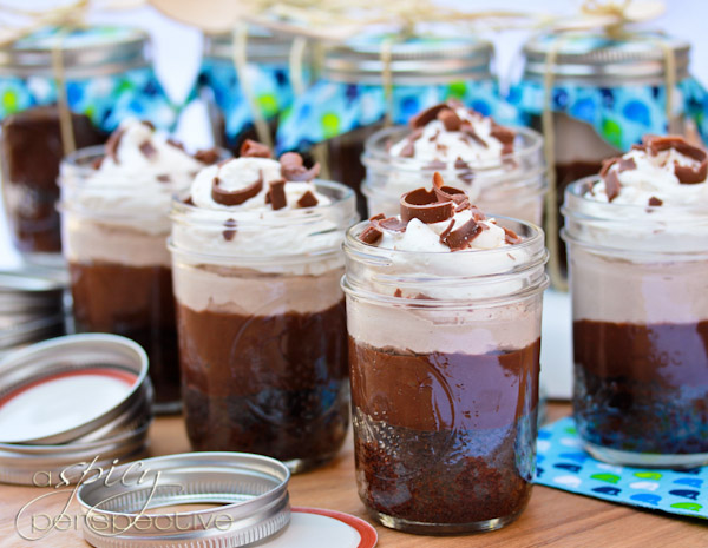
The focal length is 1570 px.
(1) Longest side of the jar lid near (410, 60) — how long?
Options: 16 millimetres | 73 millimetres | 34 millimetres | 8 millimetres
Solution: 73 millimetres
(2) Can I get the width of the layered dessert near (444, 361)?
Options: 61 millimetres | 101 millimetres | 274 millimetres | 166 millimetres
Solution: 61 millimetres
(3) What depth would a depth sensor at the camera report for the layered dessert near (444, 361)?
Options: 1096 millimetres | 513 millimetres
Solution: 513 millimetres
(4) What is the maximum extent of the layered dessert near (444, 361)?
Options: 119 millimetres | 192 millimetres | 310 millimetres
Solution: 119 millimetres
